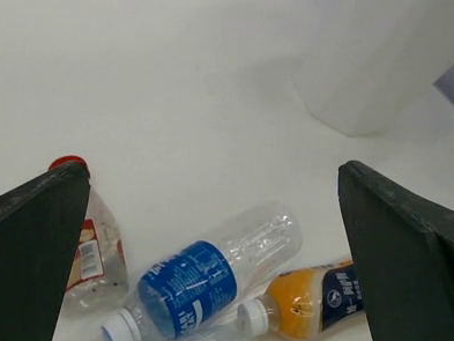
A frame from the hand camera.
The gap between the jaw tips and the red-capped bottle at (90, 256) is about 11 in.
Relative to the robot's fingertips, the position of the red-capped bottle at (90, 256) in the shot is lower.
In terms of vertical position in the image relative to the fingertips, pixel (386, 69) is further up.
